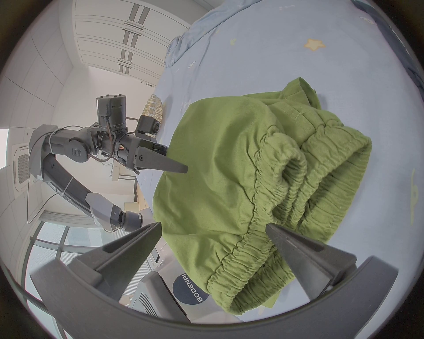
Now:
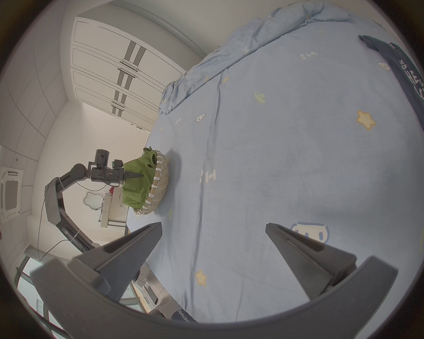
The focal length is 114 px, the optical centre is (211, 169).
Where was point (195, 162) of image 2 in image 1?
[180, 99]
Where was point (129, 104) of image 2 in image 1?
[136, 61]
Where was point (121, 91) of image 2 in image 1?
[127, 50]
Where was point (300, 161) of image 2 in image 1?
[241, 80]
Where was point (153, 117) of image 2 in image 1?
[160, 73]
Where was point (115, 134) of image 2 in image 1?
[123, 92]
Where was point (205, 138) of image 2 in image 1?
[190, 79]
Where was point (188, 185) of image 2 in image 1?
[173, 117]
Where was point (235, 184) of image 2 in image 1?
hidden
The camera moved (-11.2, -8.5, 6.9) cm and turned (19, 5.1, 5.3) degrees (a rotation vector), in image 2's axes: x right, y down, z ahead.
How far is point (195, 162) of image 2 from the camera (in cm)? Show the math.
Match in image 1: (180, 99)
Lens distortion: too large to triangulate
Estimated depth ~ 33.1 cm
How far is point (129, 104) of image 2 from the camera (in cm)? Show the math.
Match in image 1: (136, 61)
Lens distortion: too large to triangulate
Estimated depth ~ 134.8 cm
